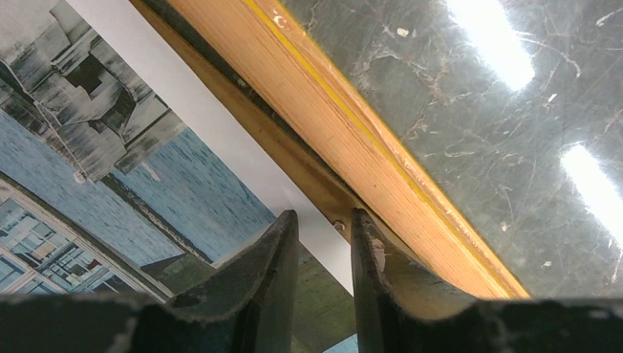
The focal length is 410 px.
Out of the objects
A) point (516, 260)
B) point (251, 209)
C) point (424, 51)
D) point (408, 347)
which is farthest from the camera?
point (516, 260)

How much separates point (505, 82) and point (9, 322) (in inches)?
5.60

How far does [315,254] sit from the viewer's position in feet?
0.523

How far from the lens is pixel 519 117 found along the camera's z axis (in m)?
0.142

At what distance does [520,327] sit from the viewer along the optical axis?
0.032 meters

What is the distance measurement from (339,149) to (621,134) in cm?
10.5

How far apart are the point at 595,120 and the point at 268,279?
13.2 centimetres

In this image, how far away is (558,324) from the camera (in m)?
0.032

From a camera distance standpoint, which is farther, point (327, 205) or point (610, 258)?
point (610, 258)

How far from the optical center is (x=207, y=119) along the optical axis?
133mm

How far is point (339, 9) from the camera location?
4.84 inches

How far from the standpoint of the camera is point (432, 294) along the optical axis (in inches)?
2.94

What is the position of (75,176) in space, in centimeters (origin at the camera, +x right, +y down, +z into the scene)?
(-7.9, 0.0, 14.1)

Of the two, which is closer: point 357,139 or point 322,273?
point 357,139

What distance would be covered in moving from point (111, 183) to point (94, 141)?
16 millimetres

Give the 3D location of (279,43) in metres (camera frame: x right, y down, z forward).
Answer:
(-0.009, -0.040, 0.123)

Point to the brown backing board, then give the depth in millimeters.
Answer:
(299, 150), 142 millimeters

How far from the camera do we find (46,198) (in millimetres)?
145
